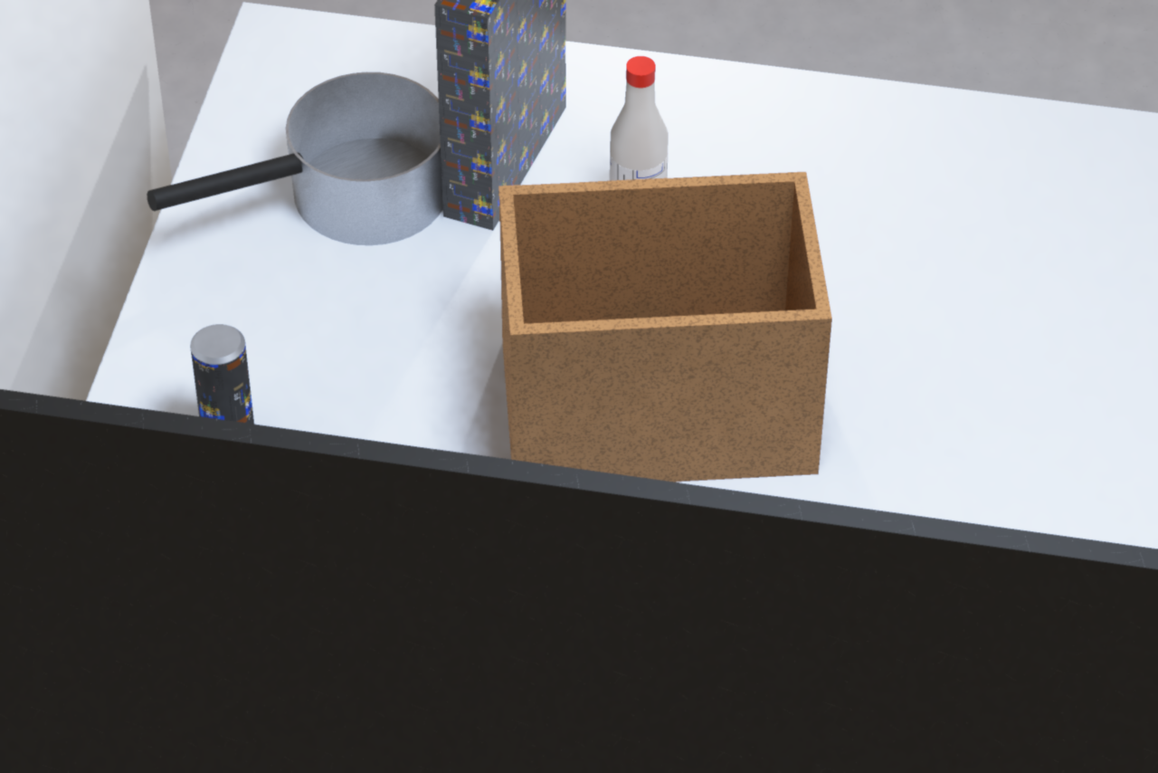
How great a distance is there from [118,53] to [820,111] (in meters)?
0.787

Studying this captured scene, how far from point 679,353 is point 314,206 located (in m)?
0.530

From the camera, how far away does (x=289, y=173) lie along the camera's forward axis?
10.571ft

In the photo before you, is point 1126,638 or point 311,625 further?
point 311,625

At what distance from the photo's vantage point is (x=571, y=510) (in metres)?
2.374

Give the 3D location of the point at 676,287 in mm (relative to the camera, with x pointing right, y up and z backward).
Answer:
(97, 99, -3117)

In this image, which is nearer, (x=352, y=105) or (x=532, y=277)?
(x=532, y=277)

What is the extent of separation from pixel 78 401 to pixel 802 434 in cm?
85.0

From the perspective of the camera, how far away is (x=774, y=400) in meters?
2.972

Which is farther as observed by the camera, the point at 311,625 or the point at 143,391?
the point at 143,391

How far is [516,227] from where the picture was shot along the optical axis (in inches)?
119.67

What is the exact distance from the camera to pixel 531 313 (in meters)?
3.129

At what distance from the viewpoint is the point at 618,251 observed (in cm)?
307.3

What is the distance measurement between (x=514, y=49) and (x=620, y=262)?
264mm

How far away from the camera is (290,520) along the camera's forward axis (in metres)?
2.445

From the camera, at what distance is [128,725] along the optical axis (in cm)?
269.1

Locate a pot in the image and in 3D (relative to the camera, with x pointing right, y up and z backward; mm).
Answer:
[348, 161], at (-248, 242, -3354)

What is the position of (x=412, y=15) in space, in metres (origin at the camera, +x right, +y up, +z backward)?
(-0.256, 0.569, -4.781)

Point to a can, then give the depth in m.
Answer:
(222,374), 2.989 m
